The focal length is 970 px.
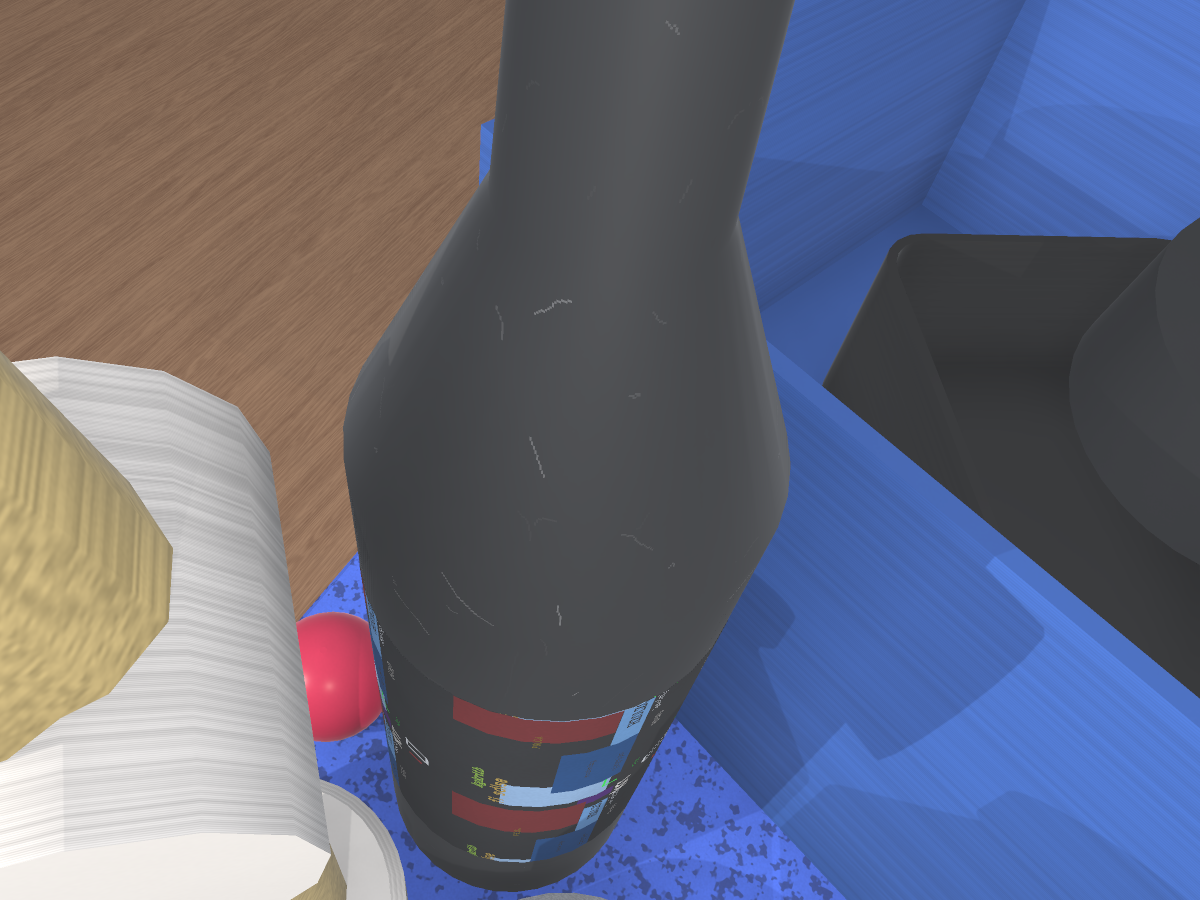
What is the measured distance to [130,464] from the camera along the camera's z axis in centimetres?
11.5

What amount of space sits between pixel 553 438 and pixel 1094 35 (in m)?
0.387

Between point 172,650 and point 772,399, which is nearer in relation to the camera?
point 172,650

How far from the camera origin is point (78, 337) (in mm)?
1189

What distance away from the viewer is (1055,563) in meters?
0.382

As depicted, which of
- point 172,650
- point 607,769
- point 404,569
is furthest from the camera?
point 607,769

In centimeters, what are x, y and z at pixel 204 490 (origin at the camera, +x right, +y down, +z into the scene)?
(-4.9, 0.5, 12.1)

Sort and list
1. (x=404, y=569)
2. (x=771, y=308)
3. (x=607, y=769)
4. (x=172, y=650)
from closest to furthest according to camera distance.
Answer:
(x=172, y=650) → (x=404, y=569) → (x=607, y=769) → (x=771, y=308)

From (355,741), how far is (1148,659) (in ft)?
0.766

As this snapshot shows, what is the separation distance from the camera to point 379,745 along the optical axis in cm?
31.4

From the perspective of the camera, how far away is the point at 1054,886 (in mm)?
220

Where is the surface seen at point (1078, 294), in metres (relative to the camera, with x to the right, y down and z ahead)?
(0.199, -0.065, 0.404)

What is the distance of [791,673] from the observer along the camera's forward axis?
0.259 metres

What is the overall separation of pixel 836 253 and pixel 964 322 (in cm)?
7.8

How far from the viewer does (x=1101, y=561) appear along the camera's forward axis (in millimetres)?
386

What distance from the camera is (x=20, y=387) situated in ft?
0.294

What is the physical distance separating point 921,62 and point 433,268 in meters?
0.315

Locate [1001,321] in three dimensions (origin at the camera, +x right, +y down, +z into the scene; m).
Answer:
(0.171, -0.055, 0.413)

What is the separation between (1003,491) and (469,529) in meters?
0.321

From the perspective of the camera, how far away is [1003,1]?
0.398 m

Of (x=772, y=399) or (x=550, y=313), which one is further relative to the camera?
(x=772, y=399)

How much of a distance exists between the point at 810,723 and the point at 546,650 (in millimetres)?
141
